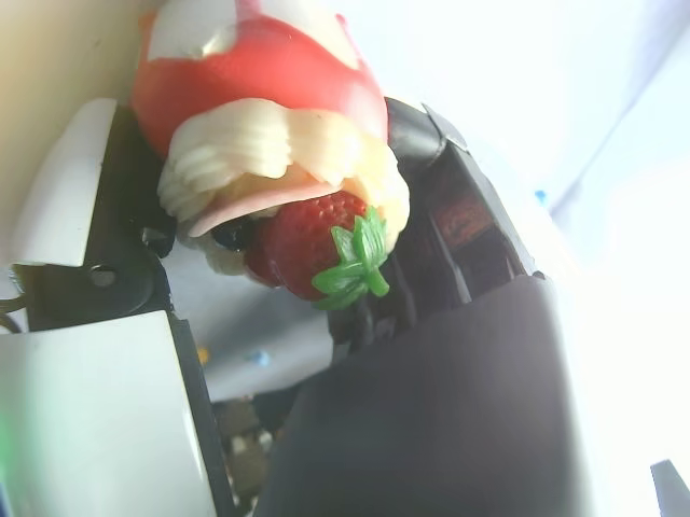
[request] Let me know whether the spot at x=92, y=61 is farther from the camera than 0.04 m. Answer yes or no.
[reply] yes
